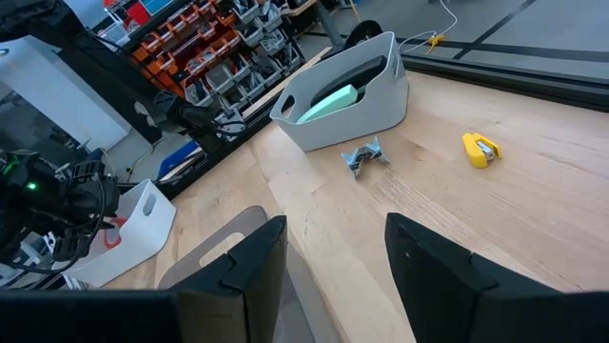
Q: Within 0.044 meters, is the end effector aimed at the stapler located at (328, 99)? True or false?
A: True.
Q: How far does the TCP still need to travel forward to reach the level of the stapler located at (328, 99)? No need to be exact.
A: 0.39 meters.
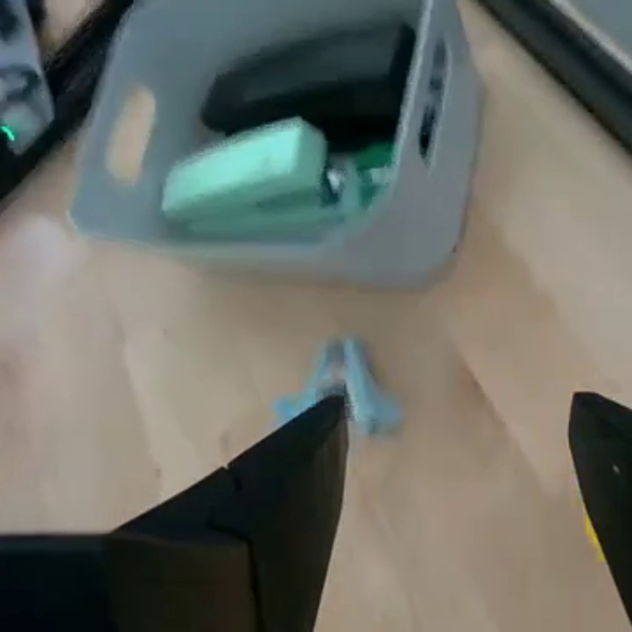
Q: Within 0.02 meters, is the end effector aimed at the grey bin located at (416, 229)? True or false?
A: True.
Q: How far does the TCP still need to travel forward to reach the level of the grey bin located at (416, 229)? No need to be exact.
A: 0.15 meters.
